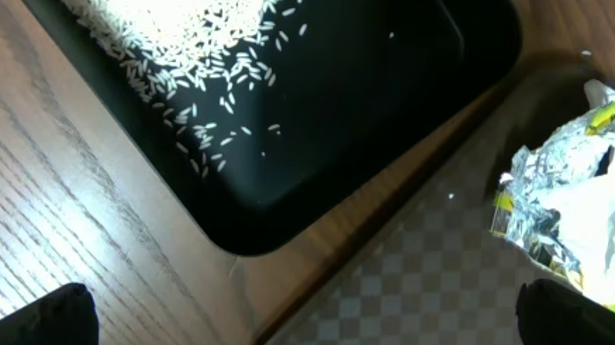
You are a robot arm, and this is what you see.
### what depth is the black tray located at (372, 88) at
(in cm)
25.3 cm

### gripper pushed 7.3 cm where it points... still short of the silvery-white wrapper?
yes

### Which way, and how far, should the hand shift sideways to be centered on the silvery-white wrapper, in cm?
15.6 cm right

### Looking at the image, is the black tray located at (372, 88) situated on the gripper's left or right?
right

